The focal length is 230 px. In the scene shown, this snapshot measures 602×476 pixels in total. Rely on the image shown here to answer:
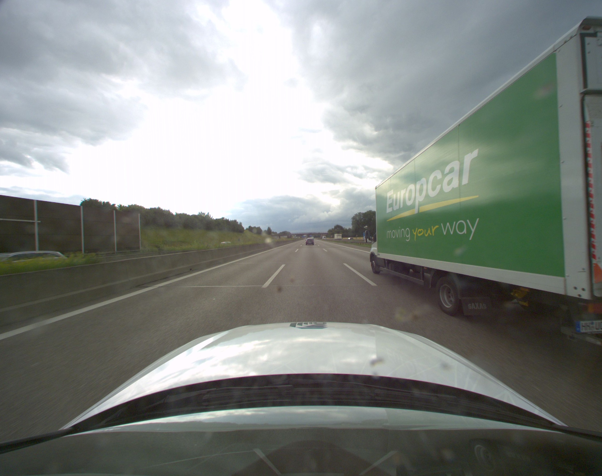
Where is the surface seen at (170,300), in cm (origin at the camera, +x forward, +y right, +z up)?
(570, -340, -160)

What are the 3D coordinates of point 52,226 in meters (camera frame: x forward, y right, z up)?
(27.76, -31.17, 1.24)

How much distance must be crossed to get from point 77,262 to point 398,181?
28.9ft

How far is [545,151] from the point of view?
2.35 meters

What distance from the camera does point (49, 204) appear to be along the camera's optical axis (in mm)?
27482

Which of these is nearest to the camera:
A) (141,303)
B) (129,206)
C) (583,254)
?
(583,254)

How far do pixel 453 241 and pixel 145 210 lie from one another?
69202mm

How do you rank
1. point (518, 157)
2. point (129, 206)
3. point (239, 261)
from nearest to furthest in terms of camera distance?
point (518, 157) < point (239, 261) < point (129, 206)

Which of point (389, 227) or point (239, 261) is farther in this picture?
point (239, 261)

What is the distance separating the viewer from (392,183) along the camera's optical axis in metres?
6.51

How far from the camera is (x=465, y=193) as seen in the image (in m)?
3.57

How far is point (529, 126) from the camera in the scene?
2525mm

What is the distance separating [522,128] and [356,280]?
19.8 feet

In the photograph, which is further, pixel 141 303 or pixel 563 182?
pixel 141 303

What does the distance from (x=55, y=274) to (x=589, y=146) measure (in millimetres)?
9054

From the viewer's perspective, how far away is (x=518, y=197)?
2.66m

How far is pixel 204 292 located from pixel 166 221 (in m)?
70.5

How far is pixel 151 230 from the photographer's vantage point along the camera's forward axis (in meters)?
57.5

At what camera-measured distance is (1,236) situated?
76.3 ft

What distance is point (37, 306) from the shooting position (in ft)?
15.5

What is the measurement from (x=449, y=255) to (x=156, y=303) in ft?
21.1

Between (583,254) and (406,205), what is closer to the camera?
(583,254)

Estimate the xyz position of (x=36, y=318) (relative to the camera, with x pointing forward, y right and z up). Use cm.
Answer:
(454, -541, -162)
